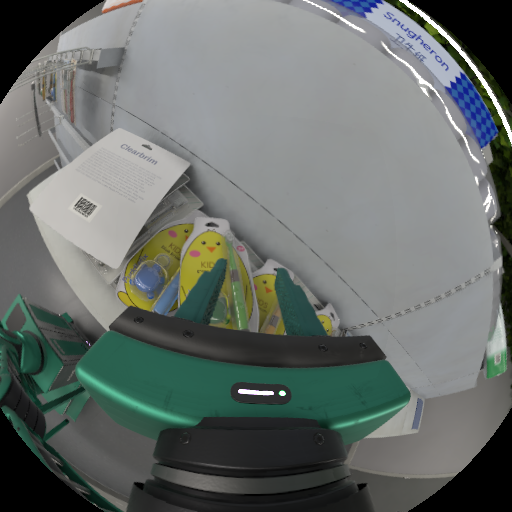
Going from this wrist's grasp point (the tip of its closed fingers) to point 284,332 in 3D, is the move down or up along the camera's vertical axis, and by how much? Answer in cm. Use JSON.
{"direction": "down", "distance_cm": 10.7}

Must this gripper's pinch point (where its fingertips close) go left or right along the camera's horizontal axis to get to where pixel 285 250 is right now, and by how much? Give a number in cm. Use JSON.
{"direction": "right", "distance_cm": 6.3}

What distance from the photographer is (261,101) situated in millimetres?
180

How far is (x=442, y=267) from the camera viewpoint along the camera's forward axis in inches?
7.63

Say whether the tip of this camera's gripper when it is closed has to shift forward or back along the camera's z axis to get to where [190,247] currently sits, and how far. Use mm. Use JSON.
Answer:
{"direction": "forward", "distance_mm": 60}

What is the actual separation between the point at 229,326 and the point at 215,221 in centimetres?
18.3

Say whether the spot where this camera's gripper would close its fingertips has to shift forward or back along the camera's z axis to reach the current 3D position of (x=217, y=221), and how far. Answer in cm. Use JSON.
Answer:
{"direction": "forward", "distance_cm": 10.8}

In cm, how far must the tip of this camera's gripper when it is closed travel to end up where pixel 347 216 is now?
16.8

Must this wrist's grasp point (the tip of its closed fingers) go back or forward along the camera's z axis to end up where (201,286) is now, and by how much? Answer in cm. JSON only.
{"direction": "back", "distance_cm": 7.9}

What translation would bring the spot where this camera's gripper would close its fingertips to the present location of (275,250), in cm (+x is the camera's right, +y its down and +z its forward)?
(4.5, -3.1, 15.0)

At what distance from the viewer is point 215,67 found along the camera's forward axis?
15.5cm

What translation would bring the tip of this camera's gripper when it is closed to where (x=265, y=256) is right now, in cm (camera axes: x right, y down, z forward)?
(2.6, -1.9, 17.5)

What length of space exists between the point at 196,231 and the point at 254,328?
0.180 meters

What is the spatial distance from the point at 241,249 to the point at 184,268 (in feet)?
0.335

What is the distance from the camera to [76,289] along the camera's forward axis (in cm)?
19.4

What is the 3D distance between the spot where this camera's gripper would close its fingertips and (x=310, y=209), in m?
0.142

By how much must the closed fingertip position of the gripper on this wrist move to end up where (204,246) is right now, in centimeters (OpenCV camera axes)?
(-7.7, -3.5, 7.1)

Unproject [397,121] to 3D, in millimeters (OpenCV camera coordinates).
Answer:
(169, -161, 122)

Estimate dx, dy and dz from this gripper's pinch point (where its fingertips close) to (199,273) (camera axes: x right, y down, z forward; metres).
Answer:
(-0.077, 0.006, 0.044)

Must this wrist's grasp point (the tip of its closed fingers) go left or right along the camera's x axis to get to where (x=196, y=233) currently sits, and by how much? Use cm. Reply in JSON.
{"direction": "left", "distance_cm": 9.3}
